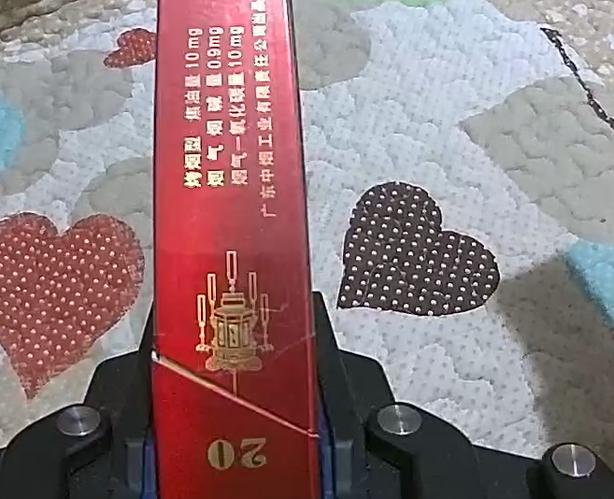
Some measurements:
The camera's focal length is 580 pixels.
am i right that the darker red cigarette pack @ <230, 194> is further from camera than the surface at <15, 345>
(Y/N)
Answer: N
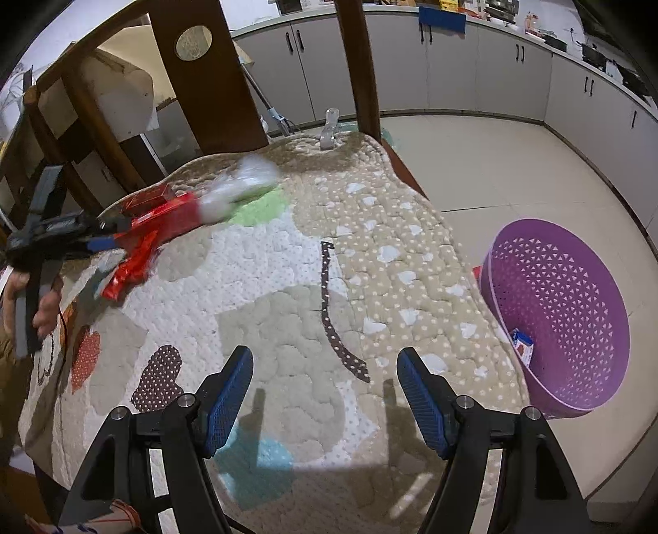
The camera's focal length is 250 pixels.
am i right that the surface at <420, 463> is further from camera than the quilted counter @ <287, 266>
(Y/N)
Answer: N
